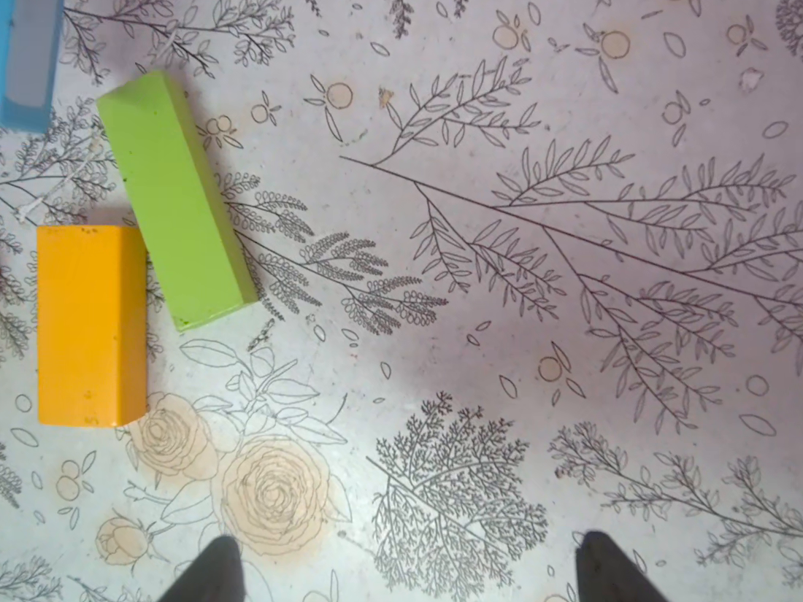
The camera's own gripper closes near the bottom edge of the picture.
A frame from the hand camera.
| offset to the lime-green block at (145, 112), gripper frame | left: 0.08 m, up: 0.06 m, forward: 0.10 m |
